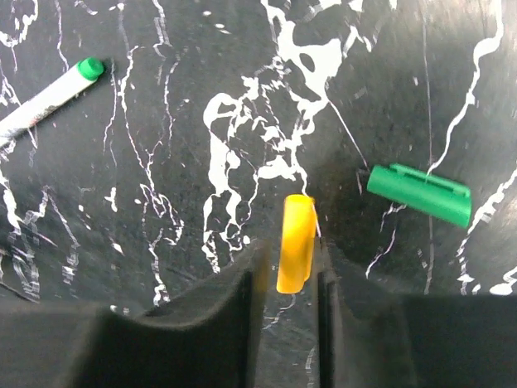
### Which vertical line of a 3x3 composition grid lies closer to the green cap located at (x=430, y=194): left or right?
Right

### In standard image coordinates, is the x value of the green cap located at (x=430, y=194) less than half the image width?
No

